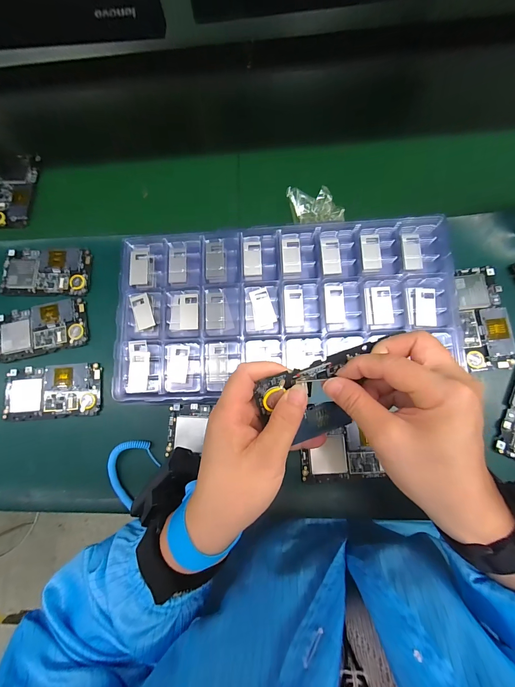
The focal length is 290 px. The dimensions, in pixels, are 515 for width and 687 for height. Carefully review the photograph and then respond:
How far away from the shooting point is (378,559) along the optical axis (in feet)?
0.757

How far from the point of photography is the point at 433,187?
0.500 metres

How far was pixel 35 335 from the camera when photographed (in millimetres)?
390

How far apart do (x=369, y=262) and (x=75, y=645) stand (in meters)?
0.434

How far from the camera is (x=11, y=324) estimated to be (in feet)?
1.305

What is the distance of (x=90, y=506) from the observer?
0.351 metres

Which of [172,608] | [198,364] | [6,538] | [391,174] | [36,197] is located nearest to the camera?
[172,608]

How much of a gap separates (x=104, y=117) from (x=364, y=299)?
681 mm

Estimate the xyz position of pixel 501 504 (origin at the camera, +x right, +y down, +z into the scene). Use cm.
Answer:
(14.8, 9.8, 17.8)

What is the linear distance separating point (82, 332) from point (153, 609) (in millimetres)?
316

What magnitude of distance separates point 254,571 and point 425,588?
0.404 ft

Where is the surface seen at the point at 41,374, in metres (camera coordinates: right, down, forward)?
(-0.280, 0.040, 0.381)

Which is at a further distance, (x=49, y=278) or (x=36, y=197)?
(x=36, y=197)

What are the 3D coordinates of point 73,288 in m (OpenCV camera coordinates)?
(-0.250, -0.075, 0.400)

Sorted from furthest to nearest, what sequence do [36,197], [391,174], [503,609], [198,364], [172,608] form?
[391,174] → [36,197] → [198,364] → [172,608] → [503,609]

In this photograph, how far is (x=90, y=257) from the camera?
1.345ft

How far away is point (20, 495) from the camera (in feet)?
1.181

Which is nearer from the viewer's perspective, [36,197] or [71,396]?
[71,396]

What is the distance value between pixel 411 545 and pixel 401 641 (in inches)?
4.02

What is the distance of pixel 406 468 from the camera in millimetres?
172

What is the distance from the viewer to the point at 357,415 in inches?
7.60

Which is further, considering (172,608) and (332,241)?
(332,241)

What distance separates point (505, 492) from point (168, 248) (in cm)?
38.4
